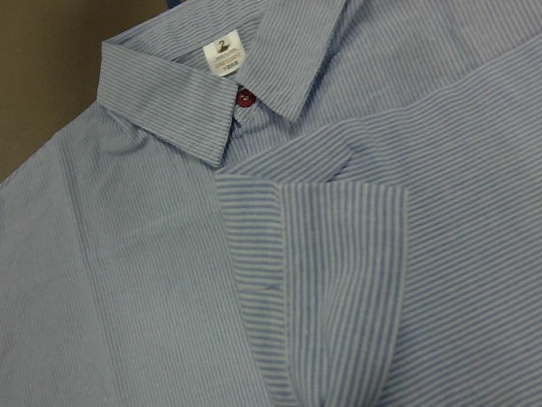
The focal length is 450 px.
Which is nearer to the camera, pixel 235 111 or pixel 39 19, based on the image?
pixel 235 111

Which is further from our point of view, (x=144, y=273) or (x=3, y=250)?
(x=3, y=250)

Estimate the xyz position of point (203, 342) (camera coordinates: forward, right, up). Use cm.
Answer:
(27.1, -4.1, -8.4)

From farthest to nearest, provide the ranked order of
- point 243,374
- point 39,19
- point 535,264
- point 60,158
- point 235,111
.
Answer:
point 39,19
point 60,158
point 235,111
point 243,374
point 535,264

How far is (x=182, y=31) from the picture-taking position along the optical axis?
301 mm

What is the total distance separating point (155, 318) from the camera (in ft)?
0.938

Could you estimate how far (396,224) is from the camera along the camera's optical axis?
209mm

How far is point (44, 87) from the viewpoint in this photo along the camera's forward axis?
0.338 m

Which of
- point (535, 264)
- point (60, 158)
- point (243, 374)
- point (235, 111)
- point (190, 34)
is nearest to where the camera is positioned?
point (535, 264)

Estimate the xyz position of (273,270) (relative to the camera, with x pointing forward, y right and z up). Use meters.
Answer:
(0.212, 0.001, -0.032)

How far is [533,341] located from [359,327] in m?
0.097

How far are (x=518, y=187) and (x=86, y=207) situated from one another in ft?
0.878

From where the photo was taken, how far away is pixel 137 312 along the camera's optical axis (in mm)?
291

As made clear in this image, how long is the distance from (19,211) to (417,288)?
0.282 metres

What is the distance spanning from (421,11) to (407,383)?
0.657ft

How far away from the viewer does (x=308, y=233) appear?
211mm

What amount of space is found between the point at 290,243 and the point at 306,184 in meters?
0.030

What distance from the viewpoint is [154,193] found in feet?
0.973

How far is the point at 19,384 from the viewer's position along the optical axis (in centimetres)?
31.7

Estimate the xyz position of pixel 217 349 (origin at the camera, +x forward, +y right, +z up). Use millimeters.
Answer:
(267, -32, -86)

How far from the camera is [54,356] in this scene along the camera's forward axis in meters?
0.310

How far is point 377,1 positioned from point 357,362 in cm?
20.0

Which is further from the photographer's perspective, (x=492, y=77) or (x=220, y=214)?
(x=220, y=214)
